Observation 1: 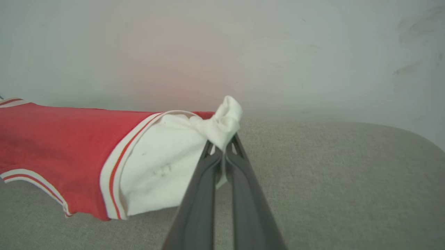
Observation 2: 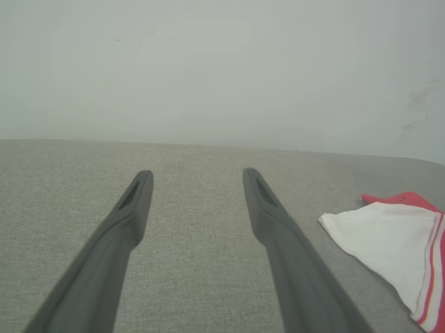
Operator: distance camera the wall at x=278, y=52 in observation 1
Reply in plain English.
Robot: Close to 37.1 cm.
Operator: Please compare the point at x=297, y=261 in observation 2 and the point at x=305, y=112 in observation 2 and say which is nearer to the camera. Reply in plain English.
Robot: That's the point at x=297, y=261 in observation 2.
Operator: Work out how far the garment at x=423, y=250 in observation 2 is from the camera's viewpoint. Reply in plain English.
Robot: Depth: 26.8 cm.
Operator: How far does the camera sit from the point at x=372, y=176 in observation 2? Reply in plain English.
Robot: Approximately 42.3 cm.
